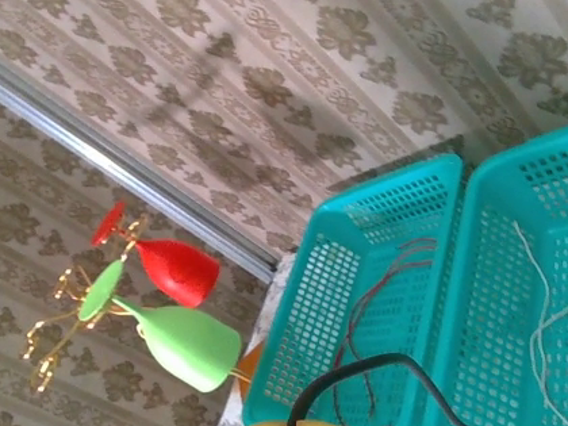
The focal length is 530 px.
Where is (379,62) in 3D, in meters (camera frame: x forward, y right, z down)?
(0.600, 0.106, -0.167)

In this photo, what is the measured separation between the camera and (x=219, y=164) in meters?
0.868

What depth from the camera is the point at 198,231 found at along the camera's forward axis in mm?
1003

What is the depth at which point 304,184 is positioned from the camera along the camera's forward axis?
83.7cm

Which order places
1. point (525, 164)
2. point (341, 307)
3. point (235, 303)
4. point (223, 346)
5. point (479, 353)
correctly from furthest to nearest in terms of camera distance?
point (235, 303), point (341, 307), point (223, 346), point (525, 164), point (479, 353)

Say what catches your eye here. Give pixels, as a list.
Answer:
- black cable [369,365]

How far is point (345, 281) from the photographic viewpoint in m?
0.778

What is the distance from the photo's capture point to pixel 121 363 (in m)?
0.861

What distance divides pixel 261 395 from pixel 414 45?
0.448m

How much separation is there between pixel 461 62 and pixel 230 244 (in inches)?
22.79

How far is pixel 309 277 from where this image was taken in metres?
0.750

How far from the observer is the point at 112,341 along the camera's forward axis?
2.828 feet

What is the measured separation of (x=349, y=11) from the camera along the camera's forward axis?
559 mm

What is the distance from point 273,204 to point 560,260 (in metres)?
0.482

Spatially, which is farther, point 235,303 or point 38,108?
point 235,303

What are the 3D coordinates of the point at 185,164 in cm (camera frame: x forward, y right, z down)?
(89.9, -16.5, -8.1)

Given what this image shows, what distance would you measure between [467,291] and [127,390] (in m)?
0.601

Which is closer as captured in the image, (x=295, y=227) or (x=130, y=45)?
(x=130, y=45)
